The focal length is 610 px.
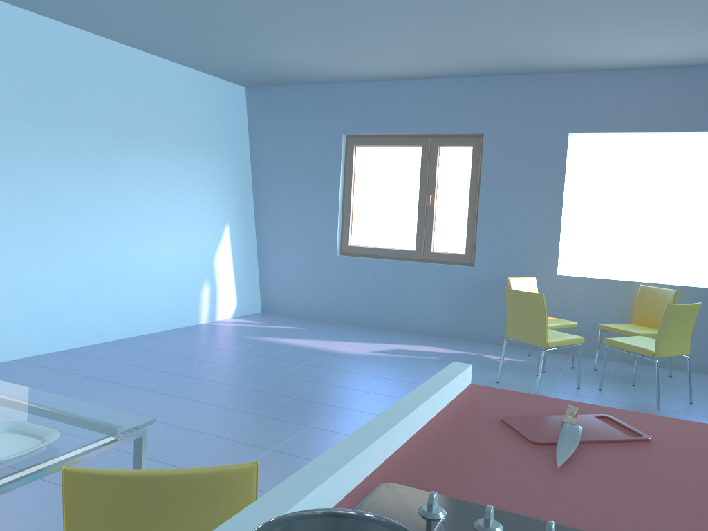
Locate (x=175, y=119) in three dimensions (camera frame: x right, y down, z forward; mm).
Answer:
(-1687, -1380, 5787)

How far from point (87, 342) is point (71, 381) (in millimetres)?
1033

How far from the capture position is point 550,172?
18.1ft

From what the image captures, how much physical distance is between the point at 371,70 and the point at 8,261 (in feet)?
11.3

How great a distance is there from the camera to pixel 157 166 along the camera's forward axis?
18.2 feet

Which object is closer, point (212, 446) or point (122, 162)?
point (212, 446)

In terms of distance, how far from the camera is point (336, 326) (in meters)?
6.29

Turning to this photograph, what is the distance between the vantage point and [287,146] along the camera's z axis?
21.8 feet

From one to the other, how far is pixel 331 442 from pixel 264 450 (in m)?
0.35

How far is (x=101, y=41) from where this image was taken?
198 inches

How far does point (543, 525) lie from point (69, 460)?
112 centimetres

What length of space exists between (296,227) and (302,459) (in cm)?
402

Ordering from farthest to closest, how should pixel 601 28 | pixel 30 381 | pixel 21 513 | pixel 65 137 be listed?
1. pixel 65 137
2. pixel 601 28
3. pixel 30 381
4. pixel 21 513

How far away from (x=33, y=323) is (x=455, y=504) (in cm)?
436

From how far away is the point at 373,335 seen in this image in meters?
5.92

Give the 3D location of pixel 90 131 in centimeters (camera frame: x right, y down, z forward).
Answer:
(-210, -106, 488)

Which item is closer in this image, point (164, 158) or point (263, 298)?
point (164, 158)

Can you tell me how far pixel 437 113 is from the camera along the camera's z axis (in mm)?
5923

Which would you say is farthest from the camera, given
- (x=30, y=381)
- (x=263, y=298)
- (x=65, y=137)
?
(x=263, y=298)

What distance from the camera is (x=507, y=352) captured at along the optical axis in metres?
5.47

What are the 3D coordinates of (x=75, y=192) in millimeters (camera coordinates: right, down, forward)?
(-2149, -562, 4723)

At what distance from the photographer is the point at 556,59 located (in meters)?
5.00

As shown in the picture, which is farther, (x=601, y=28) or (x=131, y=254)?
(x=131, y=254)
